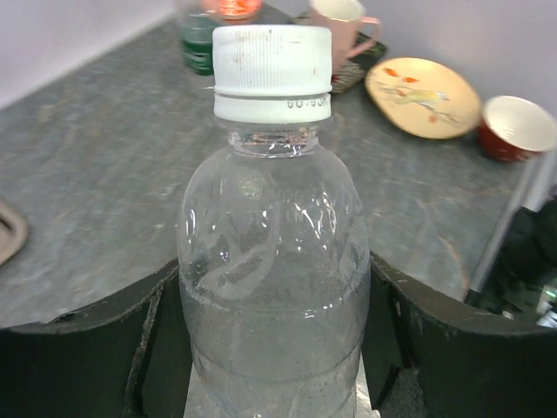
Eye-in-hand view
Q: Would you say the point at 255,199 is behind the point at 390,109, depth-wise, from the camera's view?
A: No
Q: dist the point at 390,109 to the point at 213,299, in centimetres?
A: About 56.9 cm
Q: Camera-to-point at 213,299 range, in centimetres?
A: About 8.8 cm
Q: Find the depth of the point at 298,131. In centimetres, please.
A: About 8.5 cm
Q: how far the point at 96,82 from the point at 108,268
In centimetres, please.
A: About 34.1 cm
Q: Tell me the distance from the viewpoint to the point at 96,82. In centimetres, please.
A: About 56.8 cm
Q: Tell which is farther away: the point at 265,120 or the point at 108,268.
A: The point at 108,268
